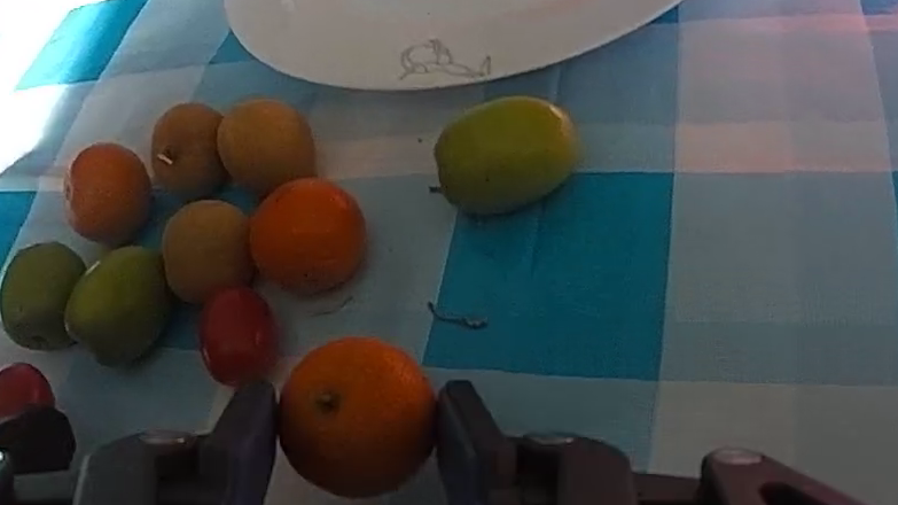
**Question:** For my lab report, what is the width of the lone green fruit? Round it.
**Answer:** 0.04 m

**Question:** Ranking the white plate and the lone green fruit by distance from the camera, which comes out farther?
**Answer:** the white plate

**Question:** How much is the distance from the lone green fruit at (506, 154) to the checked cloth at (879, 323)? Round it.
**Answer:** 0.10 m

